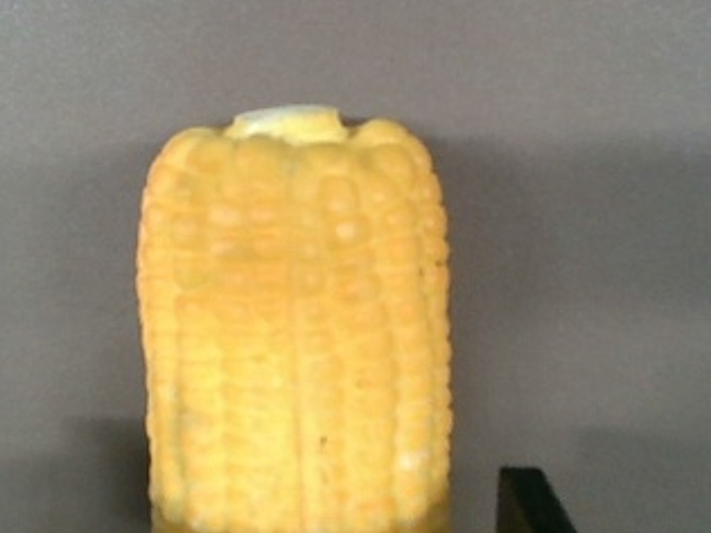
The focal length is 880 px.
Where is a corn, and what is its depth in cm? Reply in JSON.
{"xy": [296, 371], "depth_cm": 12.5}
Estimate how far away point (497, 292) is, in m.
0.168
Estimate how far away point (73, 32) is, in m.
0.168
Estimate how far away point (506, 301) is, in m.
0.168
